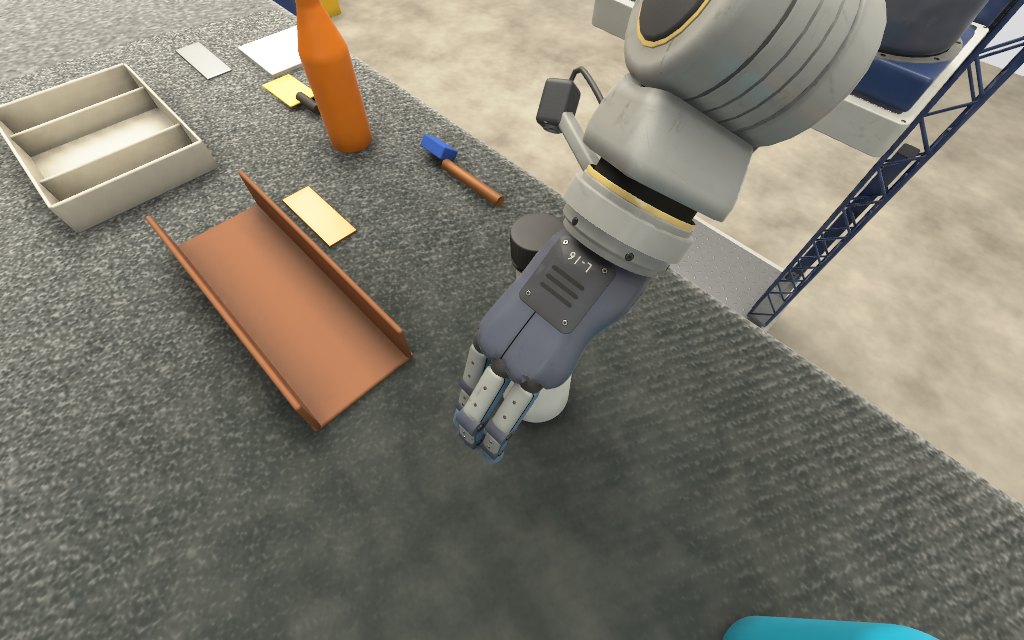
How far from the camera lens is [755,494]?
1.339 feet

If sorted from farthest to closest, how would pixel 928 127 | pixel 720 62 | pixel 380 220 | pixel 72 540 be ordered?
pixel 928 127, pixel 380 220, pixel 72 540, pixel 720 62

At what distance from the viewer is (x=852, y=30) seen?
158 millimetres

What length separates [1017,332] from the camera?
1495mm

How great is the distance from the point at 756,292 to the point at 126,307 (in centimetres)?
143.6

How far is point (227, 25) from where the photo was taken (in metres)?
0.840

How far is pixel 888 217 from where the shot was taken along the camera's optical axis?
5.822ft

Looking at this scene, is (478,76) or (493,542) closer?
(493,542)

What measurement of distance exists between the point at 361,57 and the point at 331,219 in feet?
7.251

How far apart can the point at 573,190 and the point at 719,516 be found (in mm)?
342

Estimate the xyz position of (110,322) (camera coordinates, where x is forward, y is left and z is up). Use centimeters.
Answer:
(48.9, 44.3, -0.3)

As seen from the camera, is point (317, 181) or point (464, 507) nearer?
point (464, 507)

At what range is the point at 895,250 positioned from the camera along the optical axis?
66.16 inches

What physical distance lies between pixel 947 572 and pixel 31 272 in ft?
3.235

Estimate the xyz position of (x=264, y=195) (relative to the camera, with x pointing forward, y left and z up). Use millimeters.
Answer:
(518, 289, 145)

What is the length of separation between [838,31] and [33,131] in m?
0.910

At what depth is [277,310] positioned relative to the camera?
495 millimetres

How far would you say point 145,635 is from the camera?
0.342 meters

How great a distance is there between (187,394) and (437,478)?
0.270 metres

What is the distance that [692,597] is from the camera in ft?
1.193

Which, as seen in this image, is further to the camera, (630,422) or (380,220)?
(380,220)

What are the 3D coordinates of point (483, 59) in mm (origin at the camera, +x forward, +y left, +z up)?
(2335, 150, 1371)

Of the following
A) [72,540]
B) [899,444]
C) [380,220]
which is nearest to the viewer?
[72,540]
